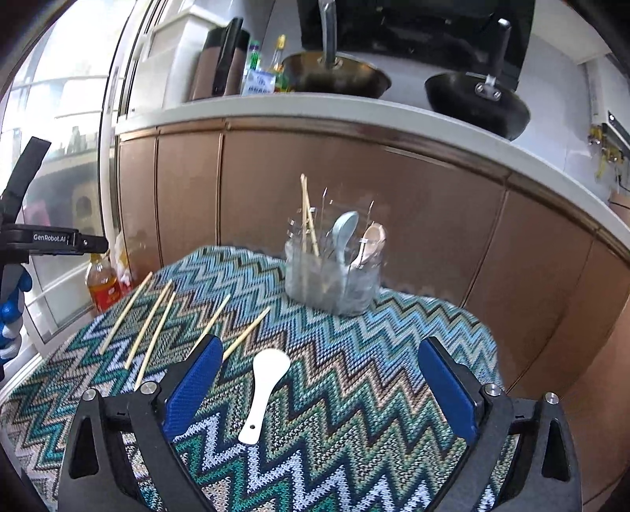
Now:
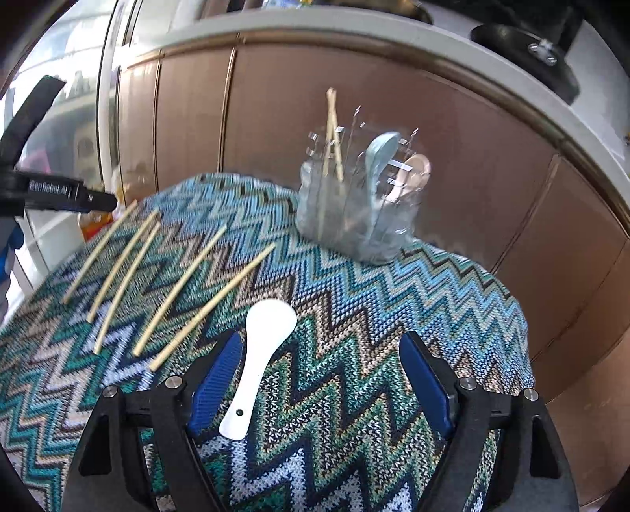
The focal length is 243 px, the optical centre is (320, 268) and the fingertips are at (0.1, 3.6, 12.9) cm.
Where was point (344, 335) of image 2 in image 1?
[327, 371]
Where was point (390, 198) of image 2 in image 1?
[354, 264]
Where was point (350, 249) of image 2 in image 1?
[330, 307]
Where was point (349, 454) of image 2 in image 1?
[335, 453]
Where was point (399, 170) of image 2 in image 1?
[358, 243]
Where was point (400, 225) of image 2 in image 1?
[365, 283]
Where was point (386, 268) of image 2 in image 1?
[360, 318]
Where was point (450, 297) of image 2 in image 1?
[416, 334]
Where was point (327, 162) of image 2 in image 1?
[305, 241]
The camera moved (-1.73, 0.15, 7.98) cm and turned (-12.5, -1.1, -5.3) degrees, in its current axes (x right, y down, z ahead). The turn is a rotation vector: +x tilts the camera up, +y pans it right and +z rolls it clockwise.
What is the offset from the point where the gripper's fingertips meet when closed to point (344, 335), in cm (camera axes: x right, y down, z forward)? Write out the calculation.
In image 1: (327, 371)
Lens distortion: too large to triangulate
Depth by eye ≈ 21.4 cm
Right of the camera ≈ 2.2 cm
Down from the camera ≈ 6.1 cm
From the fingertips = (right, down, depth) - fingertips = (2.2, 6.1, 21.4) - (0.1, 3.6, 12.9) = (2.1, 2.5, 8.5) cm
If I closed now, would that point be between the fingertips? no
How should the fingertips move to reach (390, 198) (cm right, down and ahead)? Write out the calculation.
In image 1: (354, 264)
Lens distortion: too large to triangulate
Depth by eye ≈ 24.1 cm
Right of the camera ≈ 7.3 cm
Down from the camera ≈ -7.4 cm
From the fingertips = (right, down, depth) - fingertips = (7.3, -7.4, 24.1) - (0.1, 3.6, 12.9) = (7.2, -11.0, 11.2) cm
If I closed now, would that point be between the fingertips? no
